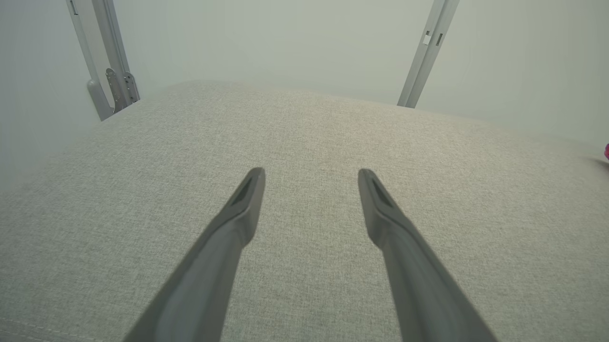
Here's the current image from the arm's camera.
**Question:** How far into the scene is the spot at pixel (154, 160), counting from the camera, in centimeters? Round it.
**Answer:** 26 cm

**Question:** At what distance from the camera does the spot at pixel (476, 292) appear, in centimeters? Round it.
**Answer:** 19 cm

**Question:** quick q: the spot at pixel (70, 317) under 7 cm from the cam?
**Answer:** Nope

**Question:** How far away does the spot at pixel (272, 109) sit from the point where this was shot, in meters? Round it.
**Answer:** 0.39 m

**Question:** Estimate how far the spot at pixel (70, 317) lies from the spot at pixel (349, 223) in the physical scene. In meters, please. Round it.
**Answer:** 0.23 m

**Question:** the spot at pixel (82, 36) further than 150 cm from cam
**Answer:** Nope

